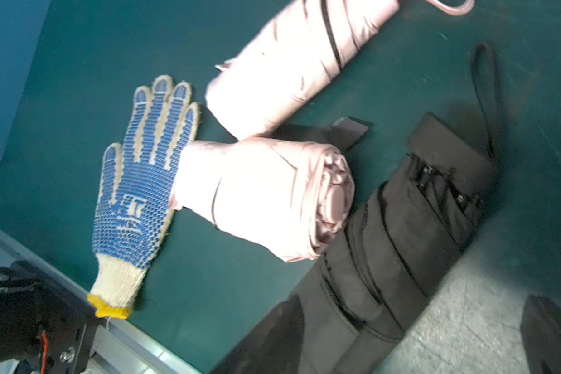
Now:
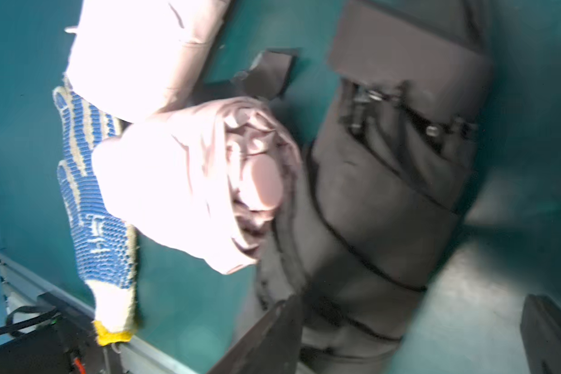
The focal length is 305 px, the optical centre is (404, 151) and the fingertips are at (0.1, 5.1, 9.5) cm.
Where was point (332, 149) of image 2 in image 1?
[404, 193]
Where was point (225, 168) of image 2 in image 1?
[318, 189]
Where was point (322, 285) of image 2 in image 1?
[375, 274]
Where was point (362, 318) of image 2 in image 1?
[391, 304]
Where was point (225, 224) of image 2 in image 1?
[307, 225]
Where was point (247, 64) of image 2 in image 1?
[330, 121]
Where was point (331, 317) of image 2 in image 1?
[376, 297]
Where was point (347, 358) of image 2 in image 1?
[376, 332]
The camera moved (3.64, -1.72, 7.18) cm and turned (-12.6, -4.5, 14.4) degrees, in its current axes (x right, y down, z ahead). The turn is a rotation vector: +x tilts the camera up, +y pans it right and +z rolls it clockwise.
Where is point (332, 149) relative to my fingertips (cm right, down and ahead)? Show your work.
In image 1: (404, 193)
Lens distortion: small
Corrected for the turn = (404, 193) rotated by (12.6, 4.5, -14.4) degrees = (430, 122)
Disparity in x = 430 - 332 = 98 px
Pixels from centre = 430 - 404 = 26 px
Depth = (focal length · move right - pixels from centre · move ahead) / disparity = (305 · 3.64 - 26 · 7.18) / 98 = (1110.2 - 186.68) / 98 = 923.52 / 98 = 9.4 cm
Right of the camera = (x - centre x) · depth / focal length = (332 - 404) · 9.4 / 305 = -2.2 cm
Down from the camera = (y - centre y) · depth / focal length = (149 - 151) · 9.4 / 305 = -0.1 cm
From the fingertips = (right, down, depth) - fingertips = (-2.2, -0.1, 9.4) - (0.1, 5.1, 9.5) = (-2.3, -5.2, -0.1) cm
Would the fingertips close on that exact spot? no
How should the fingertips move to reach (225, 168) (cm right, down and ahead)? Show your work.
In image 1: (318, 189)
Lens distortion: small
Corrected for the turn = (318, 189) rotated by (12.6, 4.5, -14.4) degrees = (347, 139)
Disparity in x = 347 - 225 = 122 px
Pixels from centre = 347 - 404 = -57 px
Depth = (focal length · move right - pixels from centre · move ahead) / disparity = (305 · 3.64 - (-57) · 7.18) / 122 = (1110.2 - (-409.26)) / 122 = 1519.46 / 122 = 12.5 cm
Right of the camera = (x - centre x) · depth / focal length = (225 - 404) · 12.5 / 305 = -7.3 cm
Down from the camera = (y - centre y) · depth / focal length = (168 - 151) · 12.5 / 305 = 0.7 cm
From the fingertips = (right, down, depth) - fingertips = (-7.3, 0.7, 12.5) - (0.1, 5.1, 9.5) = (-7.4, -4.4, 3.0) cm
Would the fingertips close on that exact spot? no
